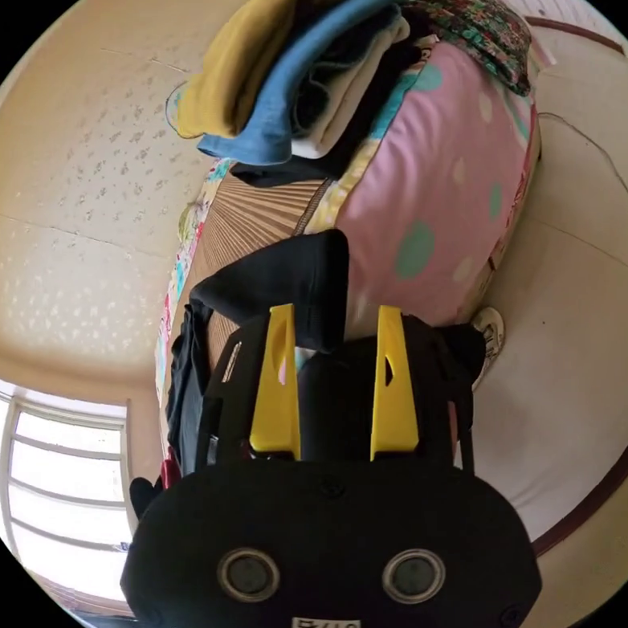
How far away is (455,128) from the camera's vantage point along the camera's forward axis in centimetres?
17.5

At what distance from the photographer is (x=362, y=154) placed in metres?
0.196

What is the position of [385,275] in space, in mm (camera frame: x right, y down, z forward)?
(76, -41, 230)

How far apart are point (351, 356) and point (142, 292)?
1.973m

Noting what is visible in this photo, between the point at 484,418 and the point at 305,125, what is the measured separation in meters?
0.798

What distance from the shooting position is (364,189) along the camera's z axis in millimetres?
197

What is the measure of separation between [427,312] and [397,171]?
0.210m

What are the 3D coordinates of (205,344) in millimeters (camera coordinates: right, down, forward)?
(-231, 64, 449)

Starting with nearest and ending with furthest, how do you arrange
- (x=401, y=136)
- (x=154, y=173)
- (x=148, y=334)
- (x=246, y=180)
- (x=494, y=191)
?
1. (x=401, y=136)
2. (x=494, y=191)
3. (x=246, y=180)
4. (x=154, y=173)
5. (x=148, y=334)

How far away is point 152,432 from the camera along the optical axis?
5.040 feet

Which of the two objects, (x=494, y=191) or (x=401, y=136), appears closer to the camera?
(x=401, y=136)

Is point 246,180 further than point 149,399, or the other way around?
point 149,399

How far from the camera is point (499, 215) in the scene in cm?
29.1

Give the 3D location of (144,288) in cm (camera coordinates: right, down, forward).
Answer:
(-138.2, -20.1, 154.7)

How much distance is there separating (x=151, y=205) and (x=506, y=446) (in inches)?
88.52

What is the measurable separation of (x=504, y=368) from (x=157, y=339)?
2370mm

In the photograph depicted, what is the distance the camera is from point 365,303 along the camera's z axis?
23.2cm

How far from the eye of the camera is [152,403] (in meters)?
1.750

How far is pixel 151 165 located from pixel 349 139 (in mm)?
1719

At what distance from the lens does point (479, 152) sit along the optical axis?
0.204 metres

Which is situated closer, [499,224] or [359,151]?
[359,151]

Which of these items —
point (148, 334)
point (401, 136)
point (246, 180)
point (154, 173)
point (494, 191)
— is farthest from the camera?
point (148, 334)

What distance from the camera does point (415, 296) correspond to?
276 millimetres
